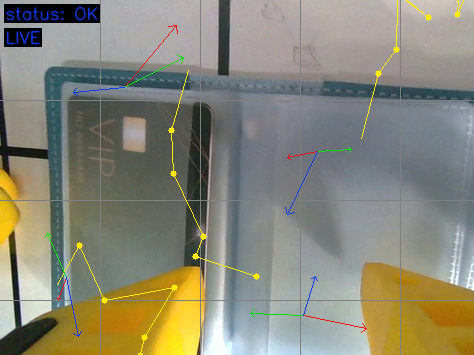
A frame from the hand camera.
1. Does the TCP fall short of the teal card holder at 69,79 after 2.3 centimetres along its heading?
yes
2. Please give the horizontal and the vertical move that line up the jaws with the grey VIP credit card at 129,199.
5.2 centimetres to the left; 0.8 centimetres up
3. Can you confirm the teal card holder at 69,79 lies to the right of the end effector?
no
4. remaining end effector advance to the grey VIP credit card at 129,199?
3.0 centimetres
